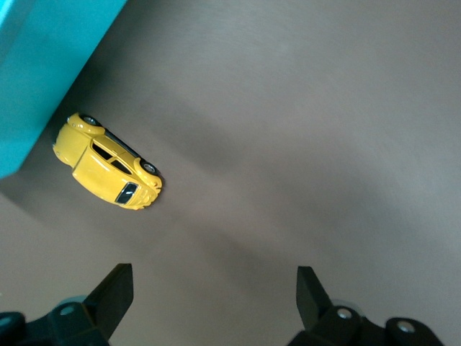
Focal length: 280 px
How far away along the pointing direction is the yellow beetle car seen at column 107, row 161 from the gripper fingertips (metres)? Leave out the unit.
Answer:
0.083
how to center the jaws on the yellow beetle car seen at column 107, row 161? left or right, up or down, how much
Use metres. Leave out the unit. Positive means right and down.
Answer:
(-0.098, -0.068)
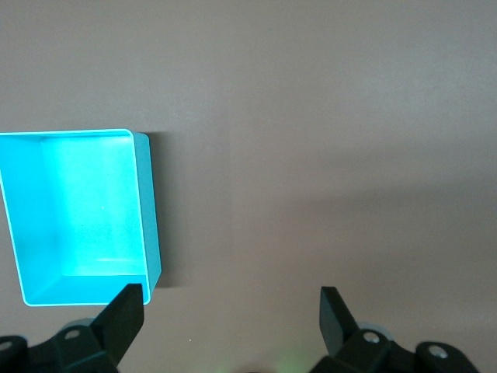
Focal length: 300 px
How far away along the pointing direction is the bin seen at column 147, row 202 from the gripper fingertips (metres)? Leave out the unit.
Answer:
0.407
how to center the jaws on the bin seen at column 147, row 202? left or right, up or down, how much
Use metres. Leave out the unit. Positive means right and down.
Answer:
(-0.187, -0.003)
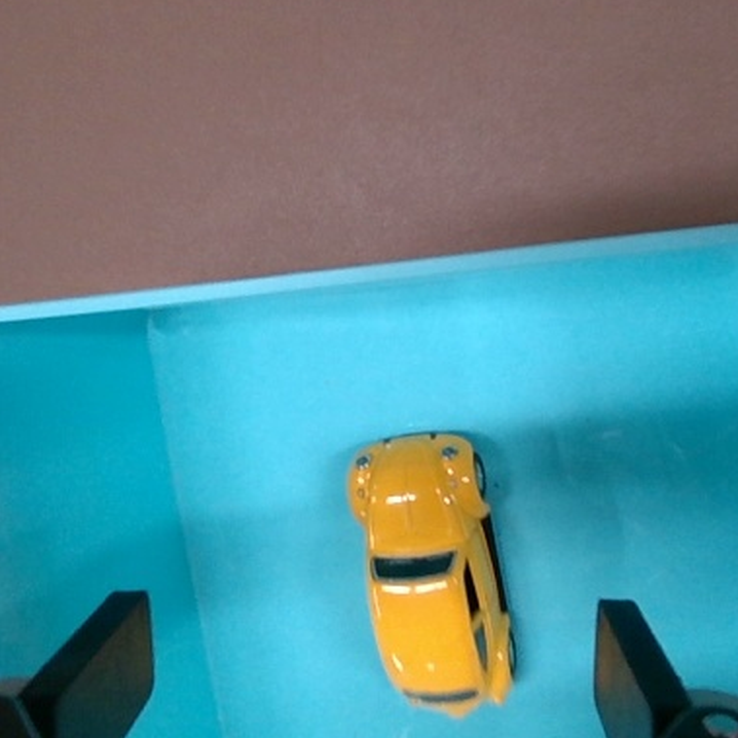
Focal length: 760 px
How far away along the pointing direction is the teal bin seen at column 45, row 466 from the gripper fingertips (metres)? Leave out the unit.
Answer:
0.076
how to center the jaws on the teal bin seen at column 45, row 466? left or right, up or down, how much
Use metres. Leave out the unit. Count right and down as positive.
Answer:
(-0.110, -0.021)
